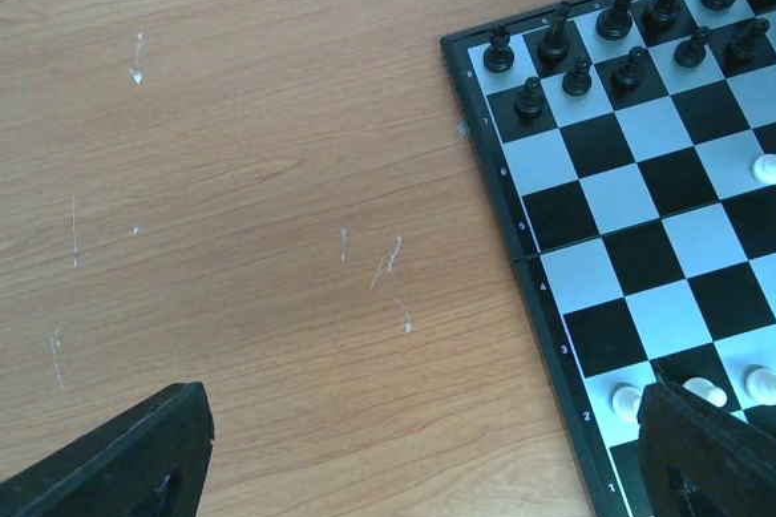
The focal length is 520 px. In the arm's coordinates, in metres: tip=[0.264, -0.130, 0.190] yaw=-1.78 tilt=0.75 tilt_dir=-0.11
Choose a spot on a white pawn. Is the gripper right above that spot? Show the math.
White pawn: pixel (772, 166)
Going straight down, the gripper lands at: (455, 401)
Gap right in the image ≈ 0.163 m
Gap up in the image ≈ 0.112 m
Image right, in the arm's axes = (cos(yaw), sin(yaw)) = (cos(-1.78), sin(-1.78)) = (-0.208, -0.978)
Image up, in the arm's axes = (-sin(yaw), cos(yaw)) = (0.978, -0.208)
Move = gap right × image right + gap up × image up = 0.163 × (-0.208, -0.978) + 0.112 × (0.978, -0.208) = (0.076, -0.183) m
New position = tip + move = (0.264, -0.130) + (0.076, -0.183) = (0.340, -0.313) m
Length of the move = √(0.076² + (-0.183)²) = 0.198 m
Lined up (within 0.02 m)? 0.198 ≥ 0.02, so no
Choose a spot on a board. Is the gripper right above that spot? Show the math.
Board: pixel (662, 265)
Going straight down, the gripper lands at: (455, 401)
Gap right in the image ≈ 0.104 m
Gap up in the image ≈ 0.064 m
Image right, in the arm's axes = (cos(yaw), sin(yaw)) = (cos(-1.78), sin(-1.78)) = (-0.208, -0.978)
Image up, in the arm's axes = (-sin(yaw), cos(yaw)) = (0.978, -0.208)
Move = gap right × image right + gap up × image up = 0.104 × (-0.208, -0.978) + 0.064 × (0.978, -0.208) = (0.041, -0.115) m
New position = tip + move = (0.264, -0.130) + (0.041, -0.115) = (0.305, -0.245) m
Length of the move = √(0.041² + (-0.115)²) = 0.122 m
Lined up (within 0.02 m)? 0.122 ≥ 0.02, so no
